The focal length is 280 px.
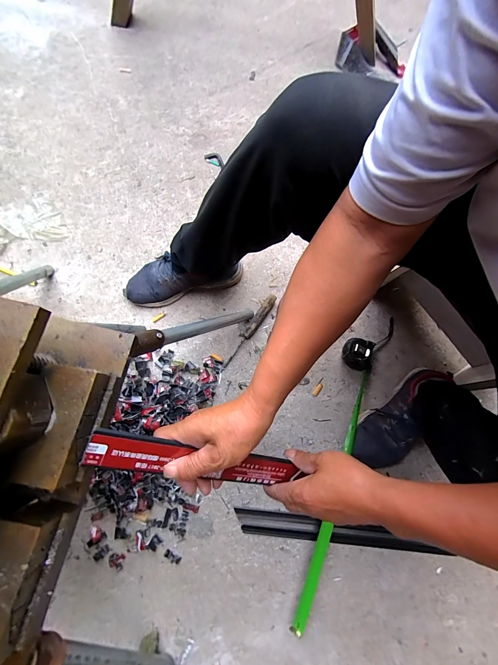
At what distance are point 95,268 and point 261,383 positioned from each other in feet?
2.014

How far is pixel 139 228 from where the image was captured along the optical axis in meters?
0.743

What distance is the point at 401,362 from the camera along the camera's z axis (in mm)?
689

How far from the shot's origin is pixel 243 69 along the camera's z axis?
879mm

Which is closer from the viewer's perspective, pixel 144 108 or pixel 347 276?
pixel 347 276

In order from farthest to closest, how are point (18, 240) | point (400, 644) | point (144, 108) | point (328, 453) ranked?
1. point (144, 108)
2. point (18, 240)
3. point (400, 644)
4. point (328, 453)

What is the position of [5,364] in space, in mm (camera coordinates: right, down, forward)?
(-183, 24, 208)

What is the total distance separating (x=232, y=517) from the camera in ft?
1.923

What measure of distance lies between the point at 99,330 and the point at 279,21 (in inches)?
49.02

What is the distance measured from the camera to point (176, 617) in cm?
53.8

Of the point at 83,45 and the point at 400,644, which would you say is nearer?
the point at 400,644

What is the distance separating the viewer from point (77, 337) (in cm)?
34.3

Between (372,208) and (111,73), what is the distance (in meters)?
1.076

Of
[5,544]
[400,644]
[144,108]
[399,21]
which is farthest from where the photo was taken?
[399,21]

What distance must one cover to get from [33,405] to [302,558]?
0.600m

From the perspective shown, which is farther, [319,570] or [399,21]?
[399,21]

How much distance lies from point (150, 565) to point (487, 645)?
2.275 feet

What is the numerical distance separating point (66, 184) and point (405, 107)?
87.4 centimetres

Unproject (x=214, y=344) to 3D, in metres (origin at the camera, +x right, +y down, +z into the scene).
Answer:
(-0.084, 0.030, 0.679)

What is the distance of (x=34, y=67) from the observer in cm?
87.0

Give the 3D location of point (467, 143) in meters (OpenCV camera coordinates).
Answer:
(0.150, -0.129, 0.189)

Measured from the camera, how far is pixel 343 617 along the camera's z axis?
546 millimetres

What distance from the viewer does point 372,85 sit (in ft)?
0.797
